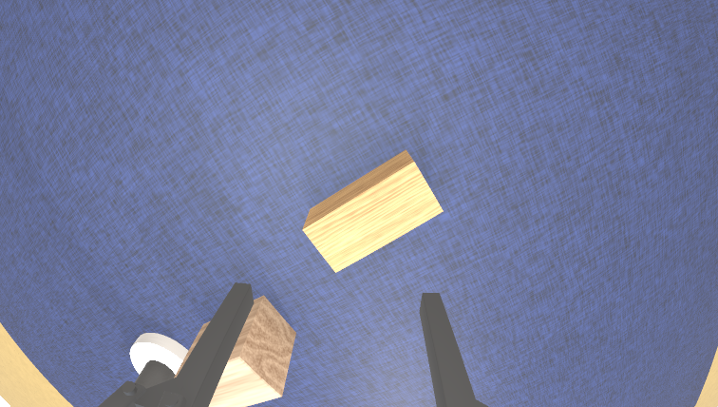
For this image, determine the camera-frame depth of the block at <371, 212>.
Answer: 22.1 cm
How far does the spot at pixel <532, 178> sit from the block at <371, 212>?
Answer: 14.0 cm
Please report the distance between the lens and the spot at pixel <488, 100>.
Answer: 23.2 cm
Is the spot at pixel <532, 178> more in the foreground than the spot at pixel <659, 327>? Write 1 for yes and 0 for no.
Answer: 1
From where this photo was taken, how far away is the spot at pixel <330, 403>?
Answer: 34.5 cm
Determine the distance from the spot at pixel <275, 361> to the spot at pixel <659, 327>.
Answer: 50.2 cm
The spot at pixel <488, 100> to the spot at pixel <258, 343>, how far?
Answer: 25.7 cm
